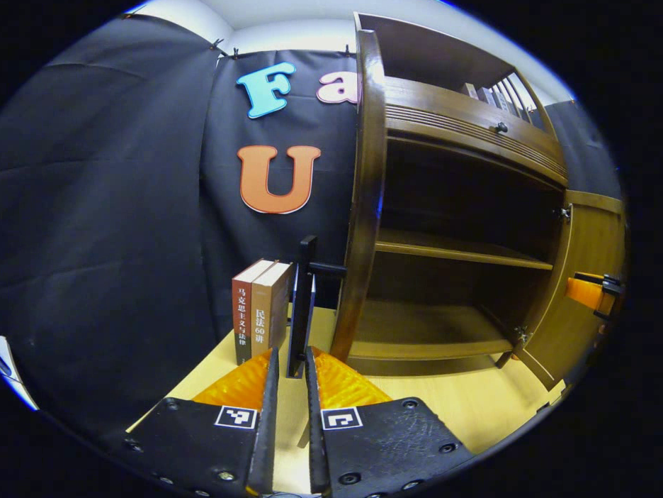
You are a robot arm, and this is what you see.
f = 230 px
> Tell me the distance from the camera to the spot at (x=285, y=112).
68.0 cm
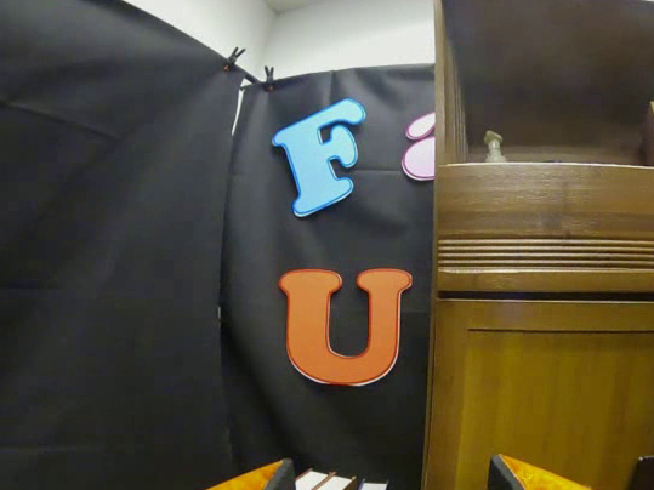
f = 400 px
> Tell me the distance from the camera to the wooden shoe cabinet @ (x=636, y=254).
27.5 cm
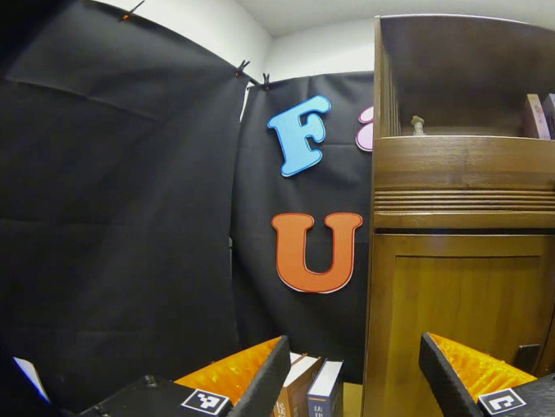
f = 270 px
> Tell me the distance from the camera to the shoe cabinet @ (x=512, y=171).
23.2 cm
